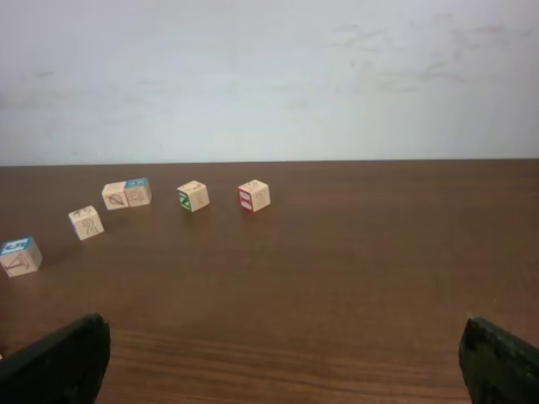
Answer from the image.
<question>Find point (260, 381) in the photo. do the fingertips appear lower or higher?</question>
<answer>In the photo, the fingertips appear higher than point (260, 381).</answer>
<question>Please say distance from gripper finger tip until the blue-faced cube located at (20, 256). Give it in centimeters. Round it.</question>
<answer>43 cm from the fingertips.</answer>
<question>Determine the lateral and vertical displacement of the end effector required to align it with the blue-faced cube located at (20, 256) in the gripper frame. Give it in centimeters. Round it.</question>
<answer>Move the gripper 30 cm to the left and 15 cm down.</answer>
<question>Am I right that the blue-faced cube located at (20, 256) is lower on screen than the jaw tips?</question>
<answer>No.</answer>
